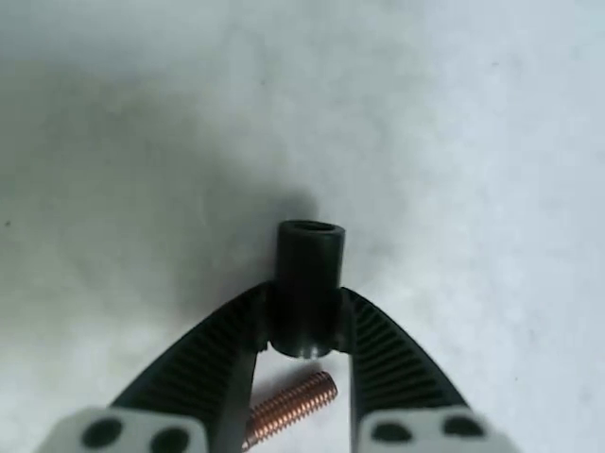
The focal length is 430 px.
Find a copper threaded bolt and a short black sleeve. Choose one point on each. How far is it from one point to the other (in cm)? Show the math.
Copper threaded bolt: at (288, 405), depth: about 13.3 cm
Short black sleeve: at (311, 258), depth: about 11.4 cm
Offset in the image plane: about 4.8 cm
Depth offset = 13.3 - 11.4 = 1.9 cm
Straight-line distance = sqrt(offset in the image plane^2 + depth offset^2) = sqrt(4.8^2 + 1.9^2) = 5.2 cm
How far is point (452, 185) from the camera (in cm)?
15.7
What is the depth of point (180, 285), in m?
0.124
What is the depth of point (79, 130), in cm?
10.7
